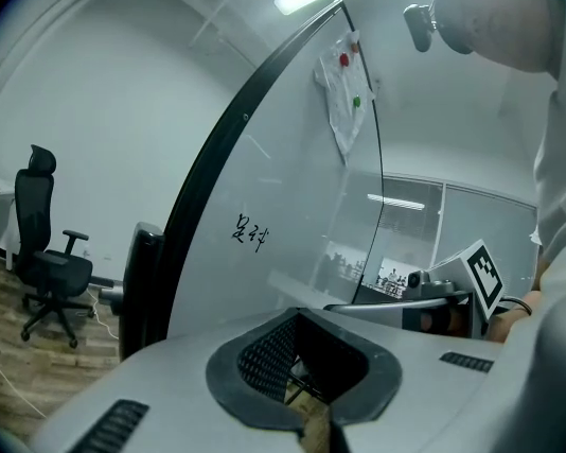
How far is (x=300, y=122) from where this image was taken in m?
0.18

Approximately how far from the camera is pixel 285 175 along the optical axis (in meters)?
0.19

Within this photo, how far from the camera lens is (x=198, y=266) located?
0.13 m

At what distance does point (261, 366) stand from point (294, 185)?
0.19 meters

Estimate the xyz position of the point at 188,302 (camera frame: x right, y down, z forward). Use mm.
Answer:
(-85, 67, 124)

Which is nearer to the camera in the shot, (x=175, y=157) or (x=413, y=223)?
(x=413, y=223)

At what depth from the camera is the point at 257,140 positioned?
0.14m

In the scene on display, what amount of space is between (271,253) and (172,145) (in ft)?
6.70

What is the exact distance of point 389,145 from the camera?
1.78m

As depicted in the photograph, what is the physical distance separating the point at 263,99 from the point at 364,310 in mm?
207

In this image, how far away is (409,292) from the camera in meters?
0.15

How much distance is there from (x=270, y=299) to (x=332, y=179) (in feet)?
0.77

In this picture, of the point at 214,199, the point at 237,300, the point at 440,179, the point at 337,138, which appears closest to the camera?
the point at 214,199

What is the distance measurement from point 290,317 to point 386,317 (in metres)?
0.08

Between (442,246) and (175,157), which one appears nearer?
(442,246)

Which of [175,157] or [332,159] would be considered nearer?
[332,159]

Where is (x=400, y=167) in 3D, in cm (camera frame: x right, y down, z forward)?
(143.9, -75.2, 163.4)

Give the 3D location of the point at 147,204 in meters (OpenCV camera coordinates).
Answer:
(-1.519, -0.254, 1.521)

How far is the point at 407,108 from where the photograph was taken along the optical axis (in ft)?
5.48

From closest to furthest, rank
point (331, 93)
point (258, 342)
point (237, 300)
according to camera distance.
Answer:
point (258, 342), point (237, 300), point (331, 93)

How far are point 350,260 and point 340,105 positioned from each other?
20.67 inches

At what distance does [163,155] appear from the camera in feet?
4.88

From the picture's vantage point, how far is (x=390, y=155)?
174.2 cm
